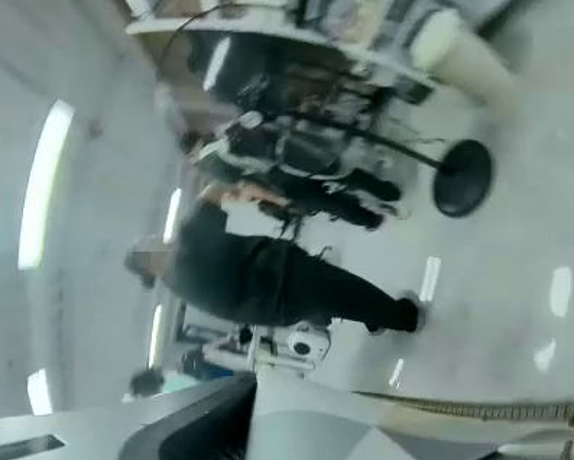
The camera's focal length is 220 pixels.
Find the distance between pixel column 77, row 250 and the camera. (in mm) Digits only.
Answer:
1821
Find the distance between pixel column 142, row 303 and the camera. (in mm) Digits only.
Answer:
3611
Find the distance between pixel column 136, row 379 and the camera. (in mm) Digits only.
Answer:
1045
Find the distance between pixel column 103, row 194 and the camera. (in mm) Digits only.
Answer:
2141
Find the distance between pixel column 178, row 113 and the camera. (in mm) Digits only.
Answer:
3114
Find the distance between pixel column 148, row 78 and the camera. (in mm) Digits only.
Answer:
2334
